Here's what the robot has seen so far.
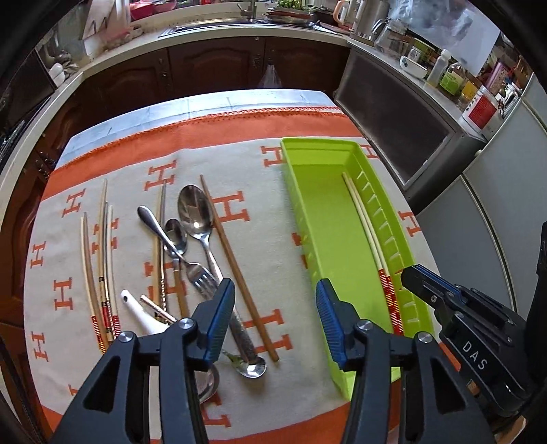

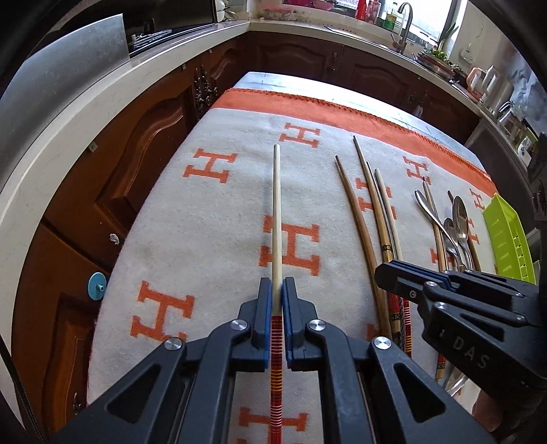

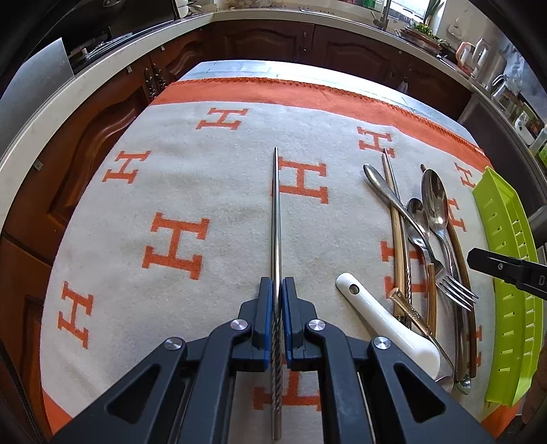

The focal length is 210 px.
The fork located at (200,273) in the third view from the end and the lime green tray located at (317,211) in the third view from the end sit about sixteen centimetres from each other.
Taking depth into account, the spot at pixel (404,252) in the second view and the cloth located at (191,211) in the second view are twenty centimetres apart.
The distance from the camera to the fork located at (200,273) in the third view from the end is twenty-one centimetres.
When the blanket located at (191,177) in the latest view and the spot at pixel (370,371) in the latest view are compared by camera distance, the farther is the blanket located at (191,177) in the latest view.
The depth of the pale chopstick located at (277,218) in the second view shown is sixteen centimetres.
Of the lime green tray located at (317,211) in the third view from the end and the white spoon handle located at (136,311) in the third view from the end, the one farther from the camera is the lime green tray.
